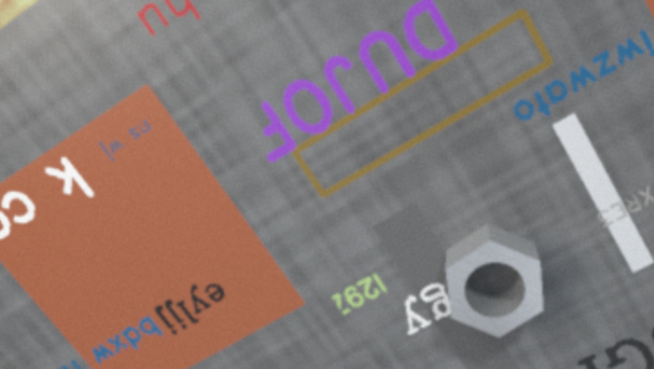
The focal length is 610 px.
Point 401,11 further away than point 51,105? nope
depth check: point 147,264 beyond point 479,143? yep
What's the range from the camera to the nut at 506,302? Along the camera's viewing axis, the nut at 506,302 is 21.2 centimeters out.
